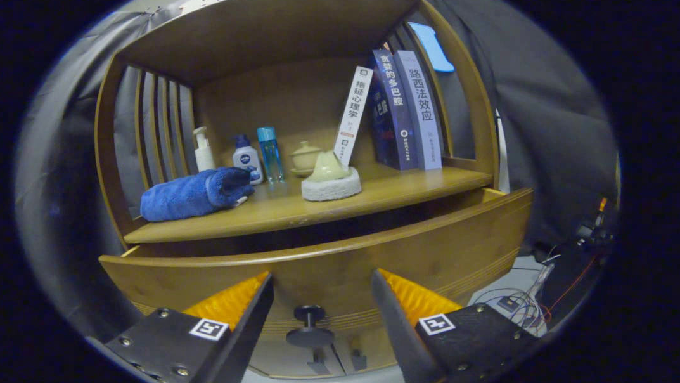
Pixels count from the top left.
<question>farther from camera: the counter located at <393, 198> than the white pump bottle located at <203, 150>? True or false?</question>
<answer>false</answer>
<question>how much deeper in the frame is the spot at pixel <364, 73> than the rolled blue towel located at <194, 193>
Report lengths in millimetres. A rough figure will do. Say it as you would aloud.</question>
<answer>one hundred twelve millimetres</answer>
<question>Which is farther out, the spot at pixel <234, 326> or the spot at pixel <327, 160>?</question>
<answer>the spot at pixel <327, 160></answer>
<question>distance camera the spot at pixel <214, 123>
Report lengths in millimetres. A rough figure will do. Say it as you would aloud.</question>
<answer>four hundred sixty-two millimetres</answer>
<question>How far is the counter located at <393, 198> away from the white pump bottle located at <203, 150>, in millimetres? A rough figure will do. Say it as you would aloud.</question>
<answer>four hundred twenty-eight millimetres</answer>
